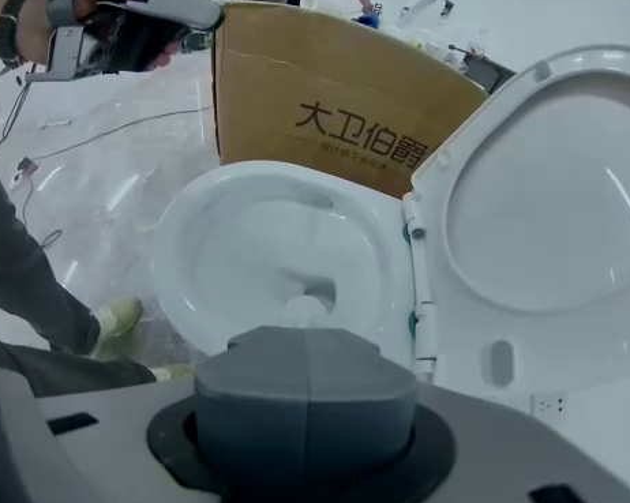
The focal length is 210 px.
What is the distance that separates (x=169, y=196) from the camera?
2.334 feet

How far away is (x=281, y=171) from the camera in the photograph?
36.9 centimetres

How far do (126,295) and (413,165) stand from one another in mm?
958

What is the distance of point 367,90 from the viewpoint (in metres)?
0.39

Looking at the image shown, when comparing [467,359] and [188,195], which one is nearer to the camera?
[467,359]

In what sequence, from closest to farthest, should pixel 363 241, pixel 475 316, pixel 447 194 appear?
pixel 475 316, pixel 447 194, pixel 363 241

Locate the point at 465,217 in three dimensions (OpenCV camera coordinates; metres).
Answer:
(0.196, -0.047, 0.235)

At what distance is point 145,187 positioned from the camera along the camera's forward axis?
2.306ft

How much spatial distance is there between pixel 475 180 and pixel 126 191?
3.643 ft

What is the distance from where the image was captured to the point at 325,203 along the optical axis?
16.22 inches

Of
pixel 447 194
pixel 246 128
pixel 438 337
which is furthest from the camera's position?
pixel 246 128

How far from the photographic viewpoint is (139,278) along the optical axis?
54.9 cm

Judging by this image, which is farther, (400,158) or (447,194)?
(400,158)

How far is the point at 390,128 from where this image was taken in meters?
0.45

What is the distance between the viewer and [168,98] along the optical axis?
3.476 feet

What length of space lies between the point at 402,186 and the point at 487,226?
1.374 feet

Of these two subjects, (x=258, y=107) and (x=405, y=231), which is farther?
(x=258, y=107)

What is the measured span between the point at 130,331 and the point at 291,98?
78.6 cm

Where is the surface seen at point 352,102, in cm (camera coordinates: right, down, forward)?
(8.7, -34.3, 41.9)

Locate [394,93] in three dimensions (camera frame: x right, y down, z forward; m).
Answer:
(0.176, -0.351, 0.383)

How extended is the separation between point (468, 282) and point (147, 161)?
119.5cm

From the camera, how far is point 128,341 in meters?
0.46

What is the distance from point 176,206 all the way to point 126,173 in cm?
82.3
